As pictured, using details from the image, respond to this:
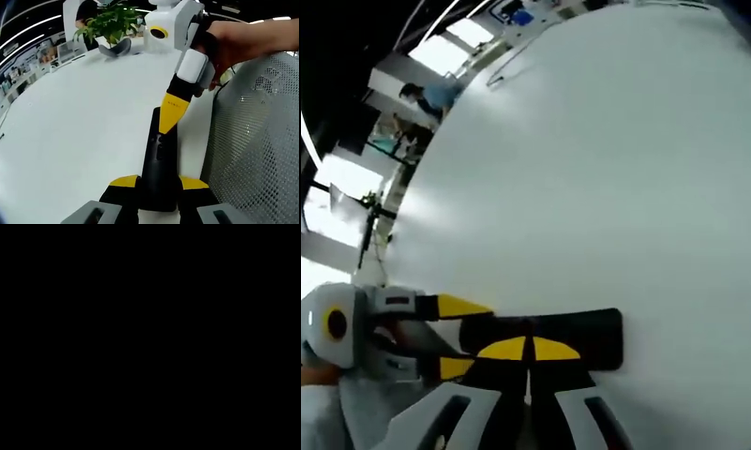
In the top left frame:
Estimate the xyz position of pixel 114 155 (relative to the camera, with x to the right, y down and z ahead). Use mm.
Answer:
(-48, 57, 150)

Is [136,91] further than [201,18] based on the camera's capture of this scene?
Yes

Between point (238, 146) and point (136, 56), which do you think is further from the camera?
point (136, 56)

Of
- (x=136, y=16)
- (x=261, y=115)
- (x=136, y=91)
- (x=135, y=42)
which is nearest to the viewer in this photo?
(x=261, y=115)

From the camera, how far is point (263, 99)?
0.310 ft

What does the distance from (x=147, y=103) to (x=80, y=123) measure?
0.136 m

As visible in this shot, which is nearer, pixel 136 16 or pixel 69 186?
pixel 69 186

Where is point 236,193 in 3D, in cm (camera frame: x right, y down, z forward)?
(8.8, 8.5, 7.8)

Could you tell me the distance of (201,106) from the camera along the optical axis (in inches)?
8.37

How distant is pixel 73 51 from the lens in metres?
2.147

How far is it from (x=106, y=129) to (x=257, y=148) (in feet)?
0.684

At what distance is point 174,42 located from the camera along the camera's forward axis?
154 mm

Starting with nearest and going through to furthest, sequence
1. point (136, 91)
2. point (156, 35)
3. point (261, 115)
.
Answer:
point (261, 115)
point (156, 35)
point (136, 91)

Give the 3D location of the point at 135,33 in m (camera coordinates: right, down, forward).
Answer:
(-0.098, -0.470, 0.614)

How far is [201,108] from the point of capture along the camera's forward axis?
0.680 ft

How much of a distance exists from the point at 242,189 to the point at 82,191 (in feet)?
0.598

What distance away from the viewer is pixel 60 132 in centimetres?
18.9

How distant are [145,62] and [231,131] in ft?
1.285

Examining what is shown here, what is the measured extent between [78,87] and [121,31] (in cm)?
38.5

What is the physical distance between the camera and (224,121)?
0.524 ft

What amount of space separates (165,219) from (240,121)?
14.9 cm

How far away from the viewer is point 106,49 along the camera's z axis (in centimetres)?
47.0

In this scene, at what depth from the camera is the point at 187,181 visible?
8.8cm
